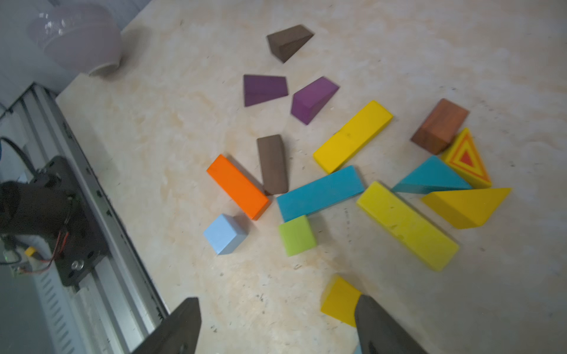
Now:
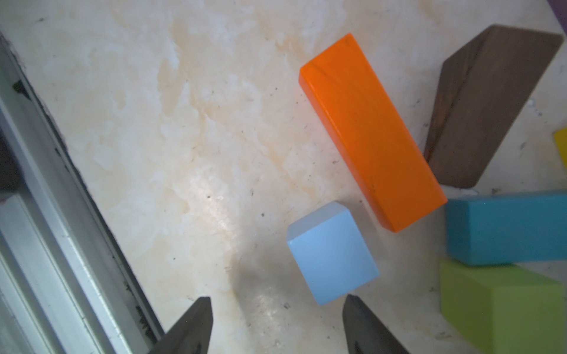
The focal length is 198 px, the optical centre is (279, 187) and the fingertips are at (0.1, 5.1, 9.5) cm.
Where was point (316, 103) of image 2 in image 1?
[215, 180]
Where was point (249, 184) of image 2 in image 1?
[198, 221]
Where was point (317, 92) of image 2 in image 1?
[212, 176]
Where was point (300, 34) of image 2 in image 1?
[209, 157]
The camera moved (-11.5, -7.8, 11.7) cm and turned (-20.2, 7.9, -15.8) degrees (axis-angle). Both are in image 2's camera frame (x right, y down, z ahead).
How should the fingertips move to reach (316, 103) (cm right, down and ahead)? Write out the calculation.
In image 1: (215, 180)
Lens distortion: small
Without the rotation = (215, 180) rotated by (20.2, -7.9, 15.8) degrees = (191, 79)
Disparity in x = 191 − 316 = -125 px
Pixels from centre = 191 − 279 = -88 px
Depth = (focal length × move right − pixels from centre × move ahead) / disparity = (198 × (-11.5) − (-88) × 11.7) / (-125) = (-2277 − (-1029.6)) / (-125) = -1247.4 / (-125) = 10.0 cm
Right of the camera ≈ 1.8 cm
Down from the camera ≈ -4.0 cm
From the fingertips = (right, down, depth) − fingertips = (1.8, -4.0, 10.0) − (0.1, 5.1, 9.5) = (1.7, -9.1, 0.5) cm
Between the fingers? no
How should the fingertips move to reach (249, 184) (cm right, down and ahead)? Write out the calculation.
In image 1: (198, 221)
Lens distortion: small
Without the rotation = (198, 221) rotated by (20.2, -7.9, 15.8) degrees = (165, 121)
Disparity in x = 165 − 249 = -84 px
Pixels from centre = 165 − 279 = -114 px
Depth = (focal length × move right − pixels from centre × move ahead) / disparity = (198 × (-11.5) − (-114) × 11.7) / (-84) = (-2277 − (-1333.8)) / (-84) = -943.2 / (-84) = 11.2 cm
Right of the camera = (x − centre x) × depth / focal length = (249 − 279) × 11.2 / 198 = -1.7 cm
Down from the camera = (y − centre y) × depth / focal length = (184 − 187) × 11.2 / 198 = -0.2 cm
From the fingertips = (right, down, depth) − fingertips = (-1.7, -0.2, 11.2) − (0.1, 5.1, 9.5) = (-1.8, -5.3, 1.7) cm
Between the fingers? no
